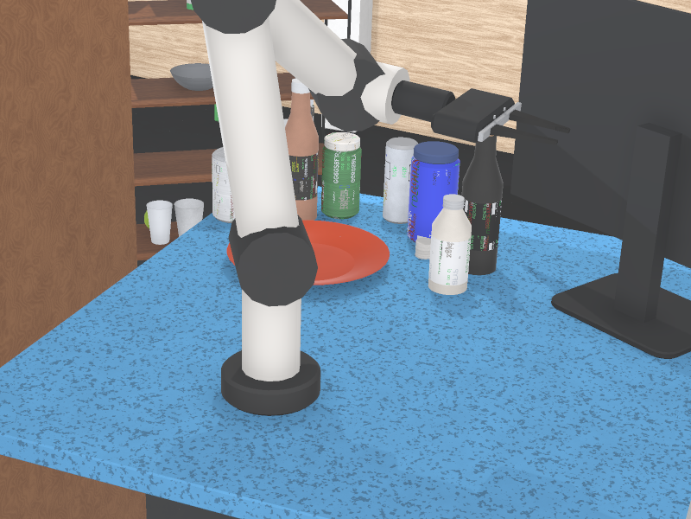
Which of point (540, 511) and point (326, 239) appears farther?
point (326, 239)

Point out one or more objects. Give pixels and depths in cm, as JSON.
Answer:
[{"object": "cylinder", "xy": [423, 248], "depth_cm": 198.5}]

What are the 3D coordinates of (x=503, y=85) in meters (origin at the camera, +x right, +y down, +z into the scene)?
(0.608, -0.668, 4.963)

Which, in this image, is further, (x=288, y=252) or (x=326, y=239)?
(x=326, y=239)

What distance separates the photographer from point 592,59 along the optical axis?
178.9 cm

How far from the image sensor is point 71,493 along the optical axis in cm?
240.9

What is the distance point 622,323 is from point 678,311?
9.7cm

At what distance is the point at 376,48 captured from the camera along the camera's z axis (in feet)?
17.026

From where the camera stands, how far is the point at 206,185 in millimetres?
4614

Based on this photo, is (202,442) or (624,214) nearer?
(202,442)

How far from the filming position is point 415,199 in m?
2.016

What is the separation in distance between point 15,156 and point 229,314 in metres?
0.503

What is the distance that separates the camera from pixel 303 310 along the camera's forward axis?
1.816m

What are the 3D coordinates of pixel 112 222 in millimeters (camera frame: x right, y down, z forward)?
(-428, -67, 2376)

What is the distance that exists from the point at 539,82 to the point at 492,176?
151mm

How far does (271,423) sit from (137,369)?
0.214m

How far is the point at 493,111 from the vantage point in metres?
1.553

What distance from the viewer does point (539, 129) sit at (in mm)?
1898
